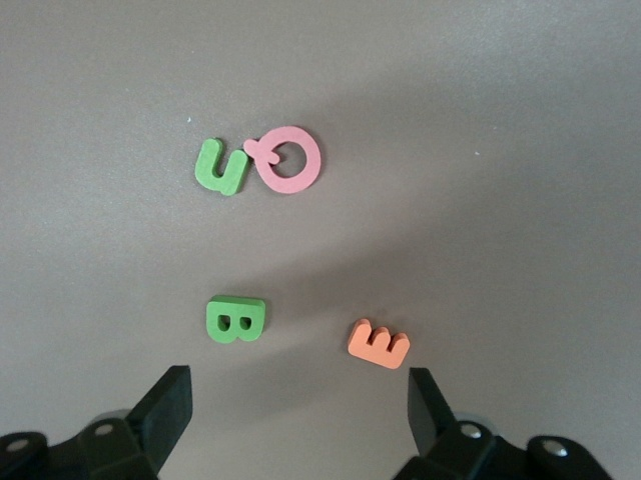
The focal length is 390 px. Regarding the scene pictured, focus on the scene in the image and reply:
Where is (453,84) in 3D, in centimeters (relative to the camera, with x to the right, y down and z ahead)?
(6.4, -7.8, 18.9)

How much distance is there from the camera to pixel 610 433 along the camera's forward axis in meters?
0.240

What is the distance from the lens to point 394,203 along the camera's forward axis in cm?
20.4

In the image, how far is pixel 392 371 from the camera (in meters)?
0.229

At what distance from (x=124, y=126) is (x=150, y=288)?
0.087 metres

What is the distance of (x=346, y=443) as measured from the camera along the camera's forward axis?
0.793ft

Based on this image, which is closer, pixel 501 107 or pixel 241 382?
pixel 501 107

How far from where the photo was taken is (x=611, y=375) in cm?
23.0

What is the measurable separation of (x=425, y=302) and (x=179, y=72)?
0.575 feet

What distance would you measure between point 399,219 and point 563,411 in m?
0.161

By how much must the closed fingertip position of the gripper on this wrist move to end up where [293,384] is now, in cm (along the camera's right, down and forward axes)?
(-0.7, 2.2, 6.7)

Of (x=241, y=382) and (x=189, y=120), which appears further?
(x=241, y=382)

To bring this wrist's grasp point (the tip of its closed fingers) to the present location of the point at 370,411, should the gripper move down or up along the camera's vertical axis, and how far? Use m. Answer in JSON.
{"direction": "down", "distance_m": 0.040}

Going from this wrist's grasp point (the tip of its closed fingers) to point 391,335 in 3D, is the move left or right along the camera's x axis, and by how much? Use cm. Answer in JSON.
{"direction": "right", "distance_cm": 4.9}

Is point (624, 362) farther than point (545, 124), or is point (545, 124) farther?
point (624, 362)

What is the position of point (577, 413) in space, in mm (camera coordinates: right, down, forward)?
(156, 104, 236)

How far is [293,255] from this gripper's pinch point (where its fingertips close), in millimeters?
73

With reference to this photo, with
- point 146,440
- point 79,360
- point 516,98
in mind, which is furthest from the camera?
point 79,360

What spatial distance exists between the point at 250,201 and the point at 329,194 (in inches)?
1.62

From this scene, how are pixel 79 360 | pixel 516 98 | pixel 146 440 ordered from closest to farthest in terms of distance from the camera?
pixel 146 440, pixel 516 98, pixel 79 360

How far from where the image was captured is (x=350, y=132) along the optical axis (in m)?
0.195

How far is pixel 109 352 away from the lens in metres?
0.226

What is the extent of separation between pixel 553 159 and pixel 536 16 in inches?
2.70

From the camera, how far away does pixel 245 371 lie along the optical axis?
22.9 cm

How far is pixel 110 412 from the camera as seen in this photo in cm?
23.6

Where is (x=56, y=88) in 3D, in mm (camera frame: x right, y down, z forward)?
(-132, -77, 190)

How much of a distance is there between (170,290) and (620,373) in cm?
26.8
